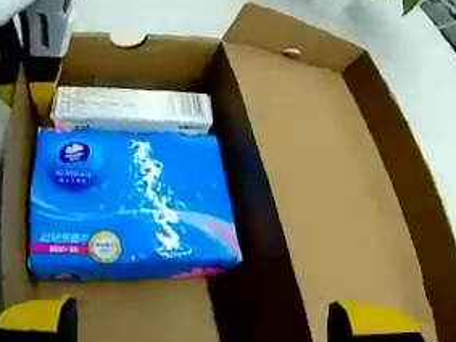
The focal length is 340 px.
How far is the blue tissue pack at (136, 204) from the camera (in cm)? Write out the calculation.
Real span ≈ 13.0 cm
Endpoints: (29, 204), (231, 204)
Apparent span = 231 - 29 = 202 px
Depth = focal length × real span / apparent span = 340 × 13.0 / 202 = 21.9 cm
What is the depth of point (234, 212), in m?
0.230
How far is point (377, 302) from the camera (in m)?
0.189
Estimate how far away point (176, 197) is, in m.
0.215
